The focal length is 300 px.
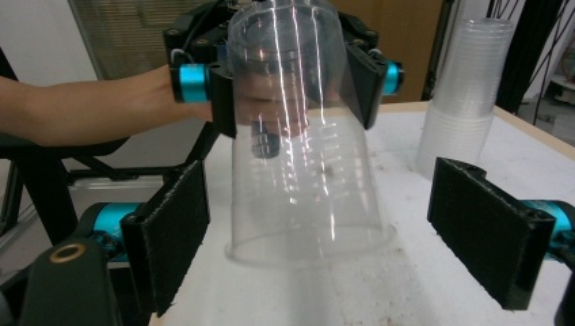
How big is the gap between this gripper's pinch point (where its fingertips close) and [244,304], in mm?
174

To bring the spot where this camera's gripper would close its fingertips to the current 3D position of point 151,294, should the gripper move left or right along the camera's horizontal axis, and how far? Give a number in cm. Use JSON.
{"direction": "left", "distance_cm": 4.0}

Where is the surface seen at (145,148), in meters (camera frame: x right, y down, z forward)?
(-0.906, -0.088, 1.883)

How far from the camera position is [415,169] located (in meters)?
0.394

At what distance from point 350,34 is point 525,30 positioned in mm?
1358

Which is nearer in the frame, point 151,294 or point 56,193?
point 151,294

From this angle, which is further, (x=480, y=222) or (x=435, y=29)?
(x=435, y=29)

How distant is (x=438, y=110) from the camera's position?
334 millimetres

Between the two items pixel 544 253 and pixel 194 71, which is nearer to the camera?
pixel 544 253

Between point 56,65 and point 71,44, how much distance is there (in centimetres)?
20.2

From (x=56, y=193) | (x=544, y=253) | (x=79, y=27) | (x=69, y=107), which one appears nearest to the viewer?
(x=544, y=253)

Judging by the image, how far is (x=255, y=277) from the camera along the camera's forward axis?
10.30 inches

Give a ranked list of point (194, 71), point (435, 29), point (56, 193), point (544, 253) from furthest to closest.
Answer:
point (435, 29) > point (56, 193) > point (194, 71) > point (544, 253)

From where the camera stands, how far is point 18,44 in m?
2.052

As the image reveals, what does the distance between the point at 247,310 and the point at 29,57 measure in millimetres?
2756

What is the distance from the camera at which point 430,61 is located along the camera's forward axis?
2.003m

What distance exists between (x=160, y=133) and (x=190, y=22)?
2.088 m

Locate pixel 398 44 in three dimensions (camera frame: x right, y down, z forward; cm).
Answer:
(68.9, -73.5, 182.5)

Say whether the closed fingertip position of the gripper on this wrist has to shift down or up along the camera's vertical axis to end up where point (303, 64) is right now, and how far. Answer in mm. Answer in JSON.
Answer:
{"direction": "up", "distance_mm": 39}

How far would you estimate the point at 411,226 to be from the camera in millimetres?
307

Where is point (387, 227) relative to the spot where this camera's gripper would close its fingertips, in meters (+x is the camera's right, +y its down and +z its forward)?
(0.095, 0.061, 0.193)

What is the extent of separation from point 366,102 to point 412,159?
0.332m

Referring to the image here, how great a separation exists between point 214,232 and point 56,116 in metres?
0.235

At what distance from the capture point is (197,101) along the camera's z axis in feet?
0.388

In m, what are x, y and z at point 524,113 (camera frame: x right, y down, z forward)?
(1.402, -0.290, 1.731)

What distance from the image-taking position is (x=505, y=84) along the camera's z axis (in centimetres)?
120.8

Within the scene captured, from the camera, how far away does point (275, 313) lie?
233 mm
